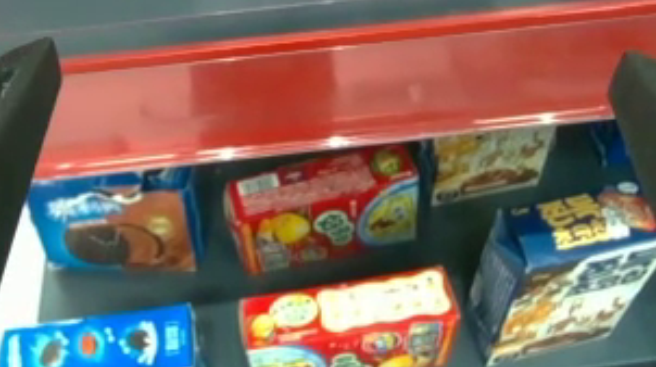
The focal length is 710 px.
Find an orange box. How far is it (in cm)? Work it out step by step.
Position in the image: (333, 333)
Endpoints: (246, 348), (458, 314)
Apparent span = sqrt((458 - 246)**2 + (348 - 314)**2) = 215 px
Real span ~ 14.0 cm
Distance from the camera = focal length * real span / apparent span = 710 * 14.0 / 215 = 46.2 cm
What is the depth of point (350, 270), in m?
0.549
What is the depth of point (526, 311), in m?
0.449
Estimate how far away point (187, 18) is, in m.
0.212
